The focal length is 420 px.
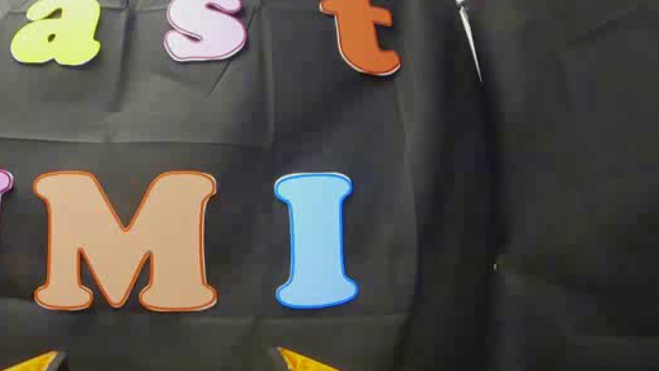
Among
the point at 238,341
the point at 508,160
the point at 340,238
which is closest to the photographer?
the point at 238,341

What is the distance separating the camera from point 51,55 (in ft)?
2.43

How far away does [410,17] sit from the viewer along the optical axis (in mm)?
1005

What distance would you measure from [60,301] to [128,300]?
0.13m

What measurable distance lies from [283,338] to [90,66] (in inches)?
29.63

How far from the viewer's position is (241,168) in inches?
30.97

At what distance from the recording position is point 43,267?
0.61m

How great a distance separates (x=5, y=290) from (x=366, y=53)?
95.9 cm

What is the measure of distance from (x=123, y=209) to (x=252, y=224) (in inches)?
9.52

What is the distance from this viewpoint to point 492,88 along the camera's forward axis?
3.350ft

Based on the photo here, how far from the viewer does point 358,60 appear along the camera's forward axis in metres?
0.93

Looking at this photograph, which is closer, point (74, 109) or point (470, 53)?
point (74, 109)

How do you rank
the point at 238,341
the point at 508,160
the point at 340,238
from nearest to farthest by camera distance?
the point at 238,341, the point at 340,238, the point at 508,160

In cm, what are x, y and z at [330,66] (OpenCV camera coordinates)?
(1.8, -29.4, 90.6)

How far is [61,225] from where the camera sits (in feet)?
2.11

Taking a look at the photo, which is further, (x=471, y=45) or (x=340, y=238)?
(x=471, y=45)

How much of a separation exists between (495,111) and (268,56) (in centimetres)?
58.9

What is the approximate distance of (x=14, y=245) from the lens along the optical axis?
1.981ft

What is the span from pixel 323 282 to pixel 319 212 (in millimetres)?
151

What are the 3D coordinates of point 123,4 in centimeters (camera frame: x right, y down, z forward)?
(-44.5, -50.7, 83.0)

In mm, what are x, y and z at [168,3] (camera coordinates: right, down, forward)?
(-340, -500, 859)

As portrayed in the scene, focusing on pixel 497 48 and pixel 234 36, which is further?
pixel 497 48

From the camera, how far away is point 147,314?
0.66 meters
